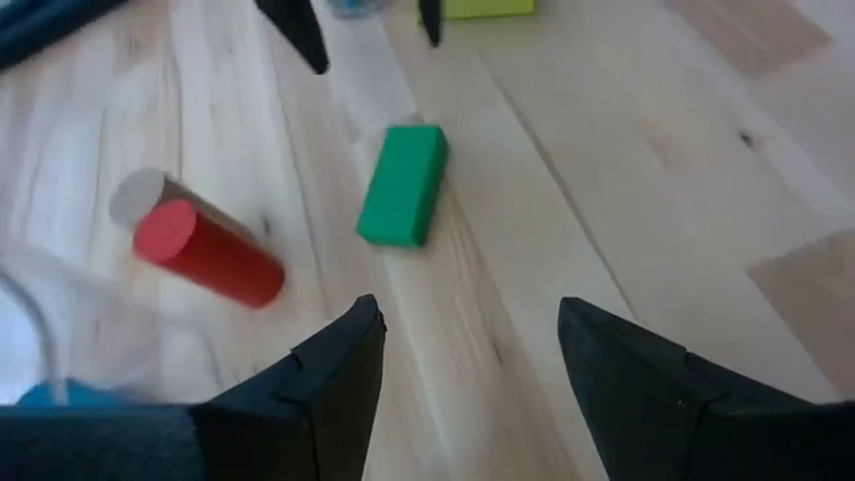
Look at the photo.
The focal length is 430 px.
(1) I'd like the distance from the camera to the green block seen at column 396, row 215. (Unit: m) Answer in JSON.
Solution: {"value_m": 0.199}
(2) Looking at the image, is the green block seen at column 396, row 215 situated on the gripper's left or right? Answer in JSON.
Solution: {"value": "left"}
